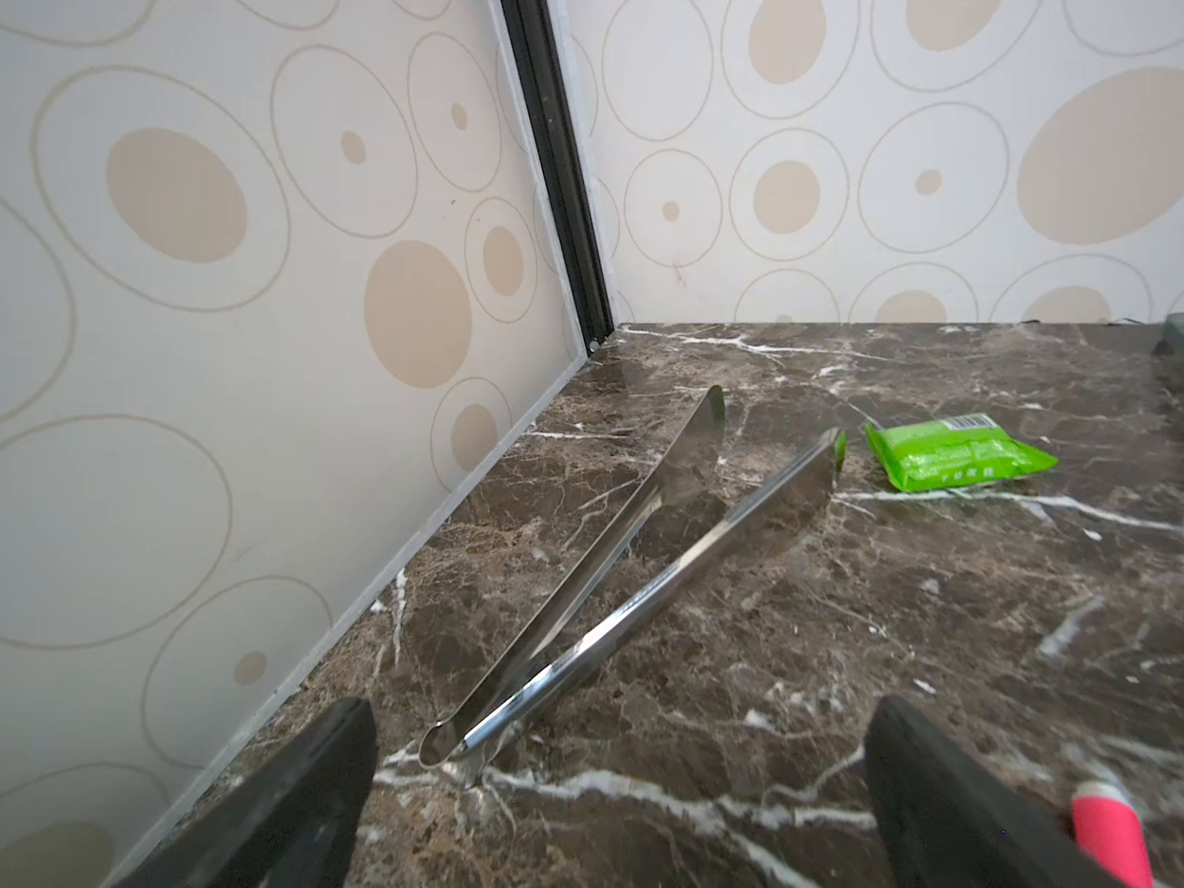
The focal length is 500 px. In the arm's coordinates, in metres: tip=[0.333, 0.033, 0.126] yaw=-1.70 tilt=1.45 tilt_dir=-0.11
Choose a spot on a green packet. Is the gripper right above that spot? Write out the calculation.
Green packet: pixel (957, 451)
Spot straight below the gripper: below the picture
Error right in the picture: about 0.175 m
Error up in the picture: about 0.172 m
Picture right, in the arm's axes = (cos(yaw), sin(yaw)) = (cos(-1.70), sin(-1.70)) = (-0.129, -0.992)
Picture up, in the arm's axes = (-sin(yaw), cos(yaw)) = (0.992, -0.129)
Move = error right * picture right + error up * picture up = 0.175 * (-0.129, -0.992) + 0.172 * (0.992, -0.129) = (0.148, -0.196) m
Target = tip + move = (0.333, 0.033) + (0.148, -0.196) = (0.481, -0.163) m
Length of the move = sqrt(0.148^2 + (-0.196)^2) = 0.246 m
Lined up (within 0.02 m)? 0.246 >= 0.02, so no
